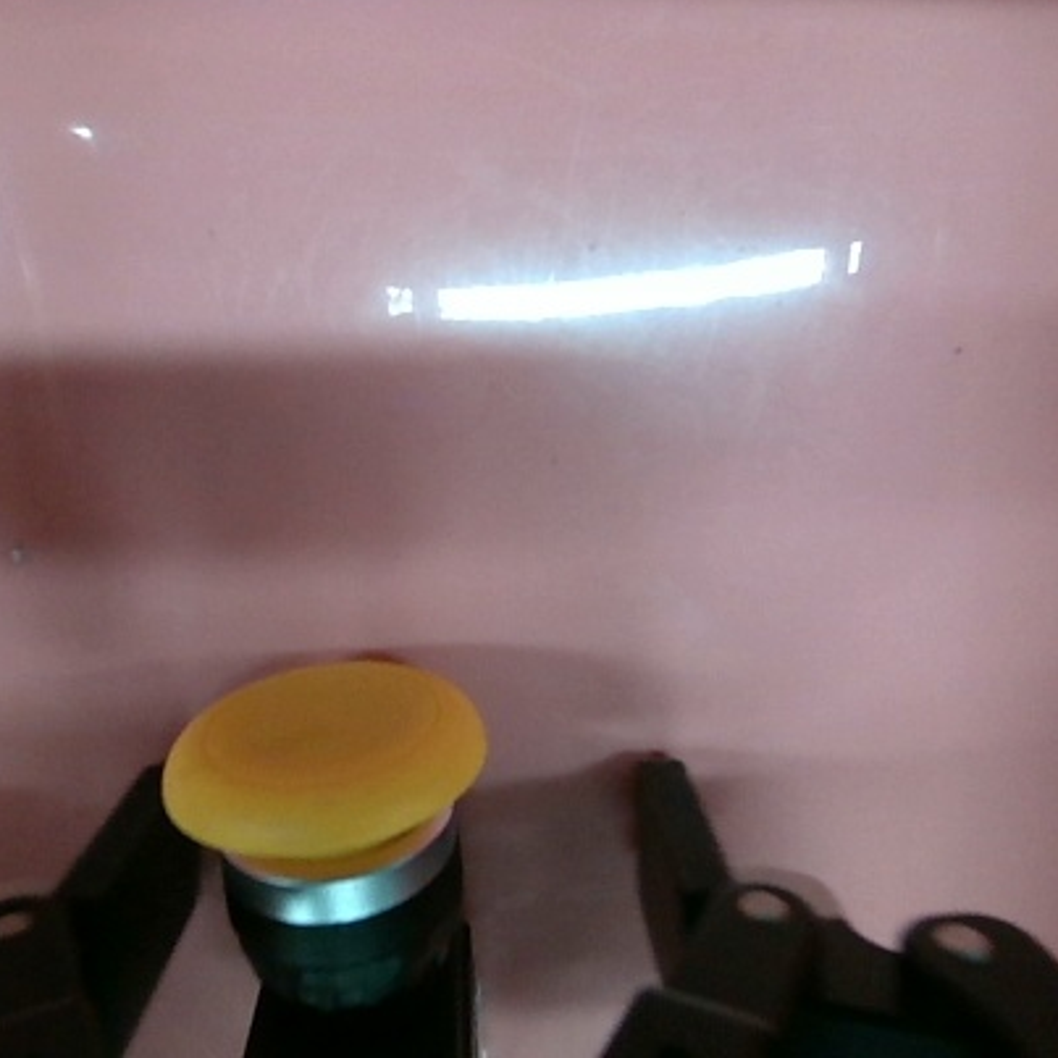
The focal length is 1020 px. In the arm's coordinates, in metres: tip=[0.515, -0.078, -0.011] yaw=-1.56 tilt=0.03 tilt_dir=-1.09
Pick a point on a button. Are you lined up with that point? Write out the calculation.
Button: pixel (324, 762)
Going straight down, the gripper lands at: (414, 801)
Offset right in the picture ≈ -0.010 m
Offset up in the picture ≈ 0.023 m
Picture right, in the arm's axes = (cos(yaw), sin(yaw)) = (cos(-1.56), sin(-1.56)) = (0.011, -1.000)
Picture up, in the arm's axes = (-sin(yaw), cos(yaw)) = (1.000, 0.011)
Move = offset right * picture right + offset up * picture up = -0.010 * (0.011, -1.000) + 0.023 * (1.000, 0.011) = (0.023, 0.010) m
New position = tip + move = (0.515, -0.078) + (0.023, 0.010) = (0.538, -0.068) m
Distance to move = sqrt(0.023^2 + 0.010^2) = 0.025 m
Lined up (within 0.02 m)? 0.025 >= 0.02, so no
